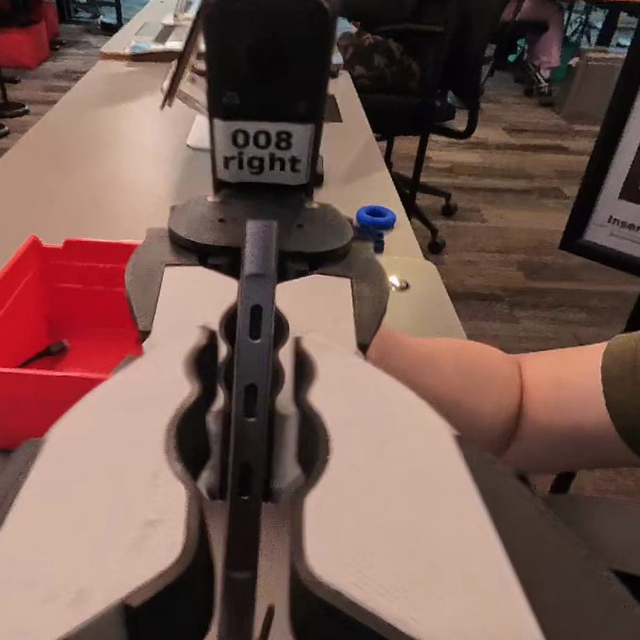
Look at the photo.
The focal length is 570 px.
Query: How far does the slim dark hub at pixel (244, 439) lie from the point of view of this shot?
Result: 13.2 centimetres
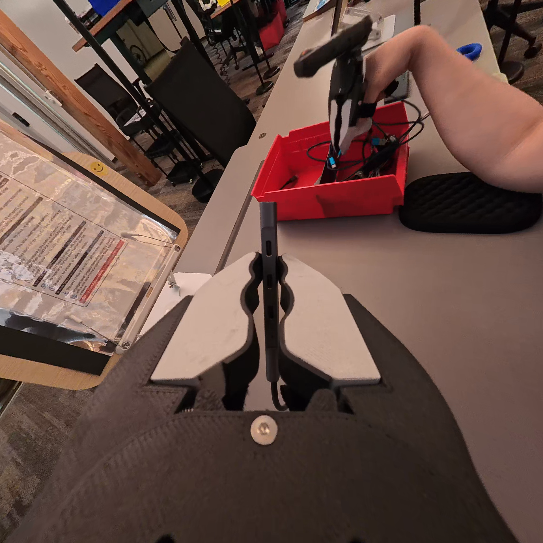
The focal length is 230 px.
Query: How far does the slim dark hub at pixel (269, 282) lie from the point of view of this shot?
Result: 12.5 centimetres
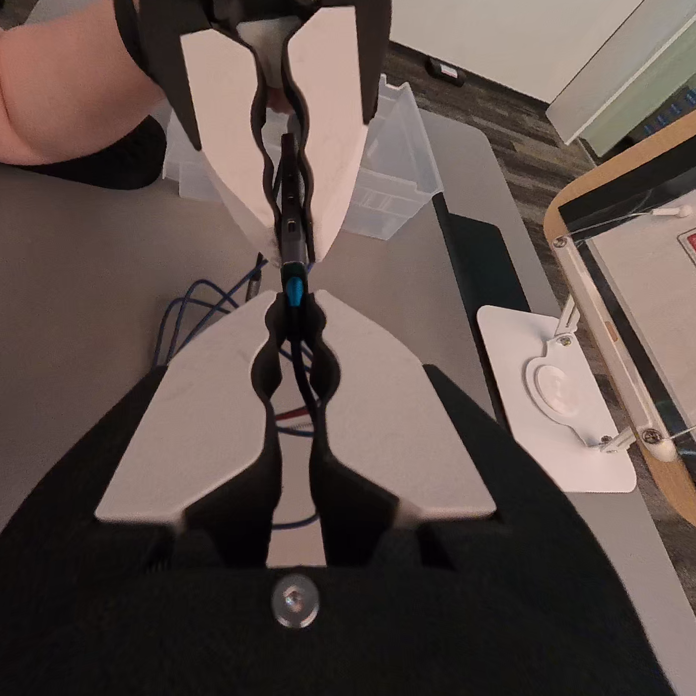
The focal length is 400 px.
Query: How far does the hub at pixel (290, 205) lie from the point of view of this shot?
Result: 15.8 centimetres
